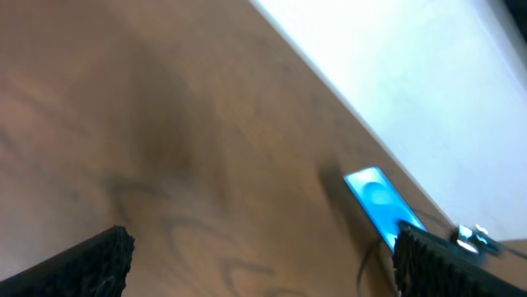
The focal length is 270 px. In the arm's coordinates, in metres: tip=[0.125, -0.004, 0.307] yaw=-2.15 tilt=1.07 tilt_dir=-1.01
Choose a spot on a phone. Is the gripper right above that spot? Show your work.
Phone: pixel (387, 209)
Spot straight below the gripper: (103, 269)
Error right in the picture ~ 0.360 m
Error up in the picture ~ 0.098 m
Picture right, in the arm's axes = (cos(yaw), sin(yaw)) = (cos(-2.15), sin(-2.15)) = (-0.547, -0.837)
Picture up, in the arm's axes = (-sin(yaw), cos(yaw)) = (0.837, -0.547)
Move = error right * picture right + error up * picture up = 0.360 * (-0.547, -0.837) + 0.098 * (0.837, -0.547) = (-0.115, -0.355) m
New position = tip + move = (0.125, -0.004) + (-0.115, -0.355) = (0.010, -0.359) m
Distance to move = sqrt((-0.115)**2 + (-0.355)**2) = 0.373 m
Lined up (within 0.02 m)? 0.373 >= 0.02, so no
